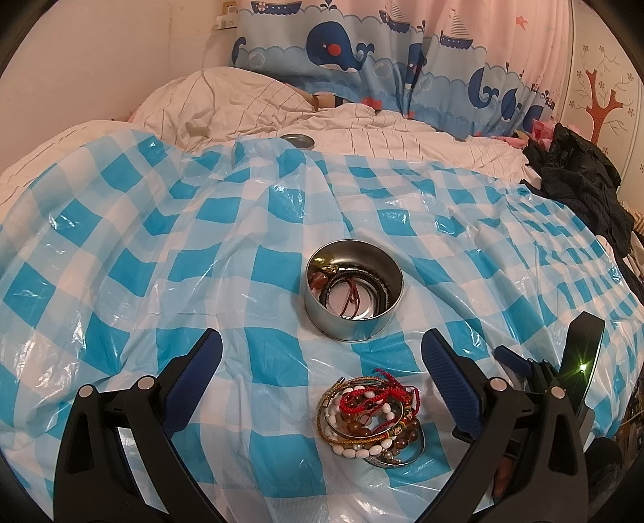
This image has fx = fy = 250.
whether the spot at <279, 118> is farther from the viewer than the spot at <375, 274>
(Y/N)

Y

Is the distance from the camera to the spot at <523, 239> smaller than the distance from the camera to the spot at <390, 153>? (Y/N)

Y

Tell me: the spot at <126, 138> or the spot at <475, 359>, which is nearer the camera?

spot at <475, 359>

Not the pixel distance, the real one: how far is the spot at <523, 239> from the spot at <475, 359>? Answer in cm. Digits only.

30.1

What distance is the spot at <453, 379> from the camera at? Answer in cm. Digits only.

7.2

